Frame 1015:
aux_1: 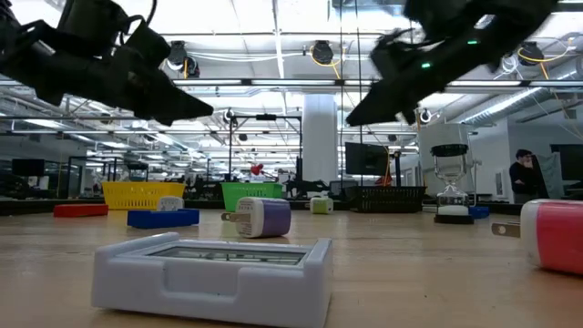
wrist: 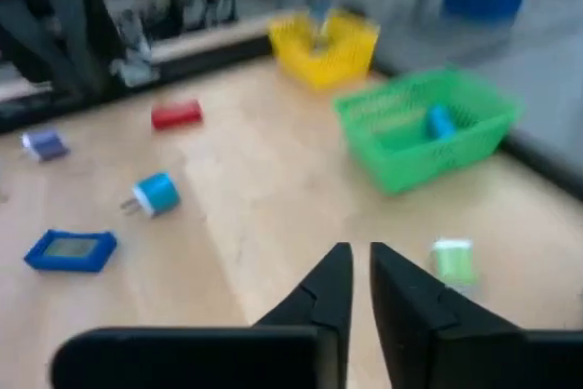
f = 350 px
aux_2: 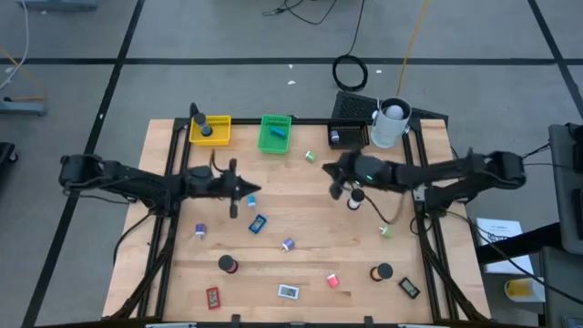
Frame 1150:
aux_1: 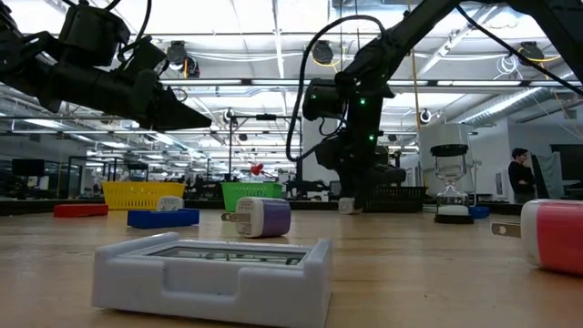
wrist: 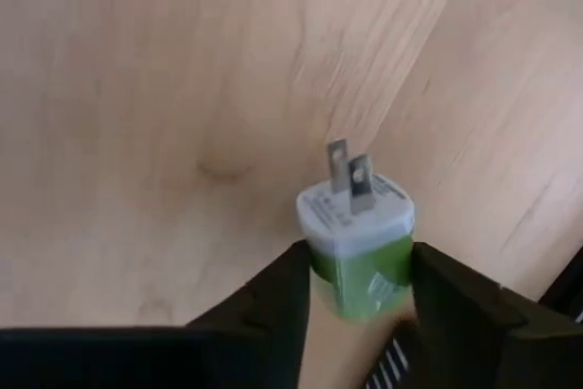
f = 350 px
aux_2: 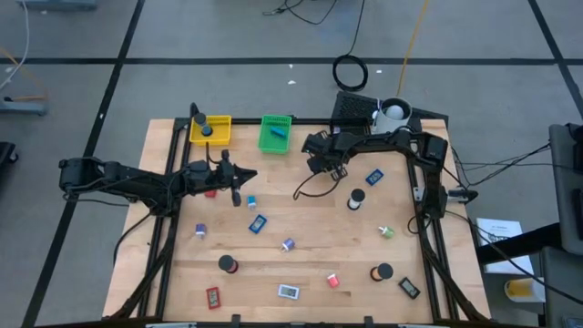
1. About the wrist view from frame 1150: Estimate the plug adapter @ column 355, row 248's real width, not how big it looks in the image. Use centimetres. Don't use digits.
Three centimetres.
